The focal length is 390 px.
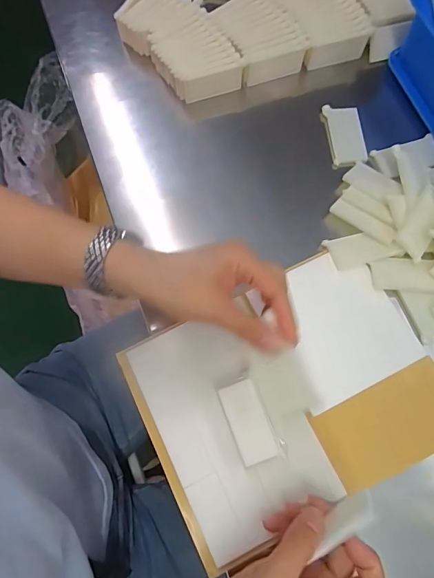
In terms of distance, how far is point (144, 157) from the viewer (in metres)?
0.449

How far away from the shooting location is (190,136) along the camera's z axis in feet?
1.537

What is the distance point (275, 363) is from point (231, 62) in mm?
345

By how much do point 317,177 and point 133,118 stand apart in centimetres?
23.1

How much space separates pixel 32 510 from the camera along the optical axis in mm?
261

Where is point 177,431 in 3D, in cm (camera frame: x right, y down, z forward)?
(-3.9, 14.1, 38.3)

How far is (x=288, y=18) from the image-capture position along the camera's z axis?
0.461m

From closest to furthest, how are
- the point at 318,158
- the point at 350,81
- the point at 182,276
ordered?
the point at 182,276
the point at 318,158
the point at 350,81

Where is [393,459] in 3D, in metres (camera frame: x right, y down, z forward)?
(0.163, 0.158, 0.359)

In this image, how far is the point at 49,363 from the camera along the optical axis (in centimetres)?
56.9

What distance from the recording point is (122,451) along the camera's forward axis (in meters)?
0.566

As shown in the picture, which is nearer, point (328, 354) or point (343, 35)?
point (328, 354)

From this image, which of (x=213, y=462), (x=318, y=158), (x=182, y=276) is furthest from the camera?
(x=318, y=158)

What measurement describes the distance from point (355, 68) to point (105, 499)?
2.008 ft

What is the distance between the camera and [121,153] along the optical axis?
45.5 cm

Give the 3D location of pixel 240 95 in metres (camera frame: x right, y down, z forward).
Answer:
(0.030, -0.244, 0.491)

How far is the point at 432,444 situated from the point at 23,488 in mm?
340

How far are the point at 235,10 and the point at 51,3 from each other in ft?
0.871

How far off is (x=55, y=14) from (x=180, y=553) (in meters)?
0.724

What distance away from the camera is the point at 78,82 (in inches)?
19.24

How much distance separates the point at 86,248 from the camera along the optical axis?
0.313 m

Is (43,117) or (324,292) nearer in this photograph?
(324,292)
